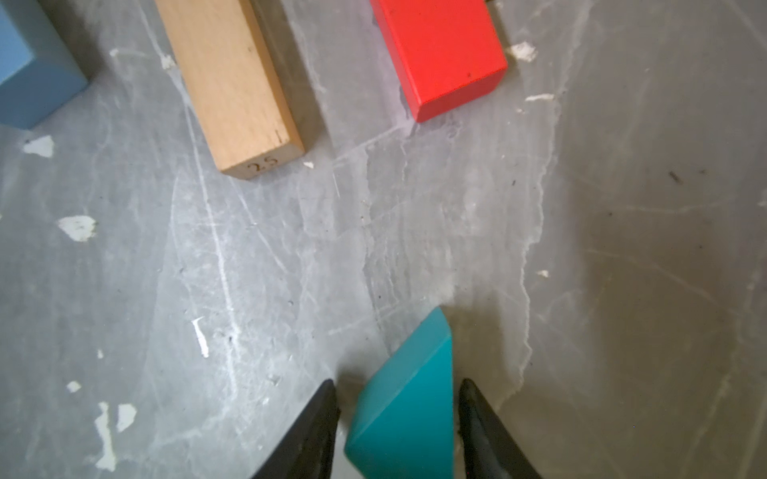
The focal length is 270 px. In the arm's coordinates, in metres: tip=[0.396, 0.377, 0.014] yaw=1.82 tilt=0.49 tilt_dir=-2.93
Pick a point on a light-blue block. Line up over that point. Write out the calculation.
Light-blue block: pixel (400, 431)
Spot straight below the gripper: (387, 392)
Offset right in the image ~ 0.004 m
Offset up in the image ~ -0.002 m
Image right, in the arm's axes = (cos(yaw), sin(yaw)) = (cos(1.82), sin(1.82)) = (-0.247, 0.969)
Image up, in the arm's axes = (-sin(yaw), cos(yaw)) = (-0.969, -0.247)
Move = offset right * image right + offset up * image up = 0.004 * (-0.247, 0.969) + (-0.002) * (-0.969, -0.247) = (0.001, 0.004) m
Target = tip + move = (0.396, 0.377) + (0.001, 0.004) = (0.397, 0.381) m
Distance to move = sqrt(0.001**2 + 0.004**2) = 0.004 m
Already lined up (within 0.02 m)? 0.004 < 0.02, so yes
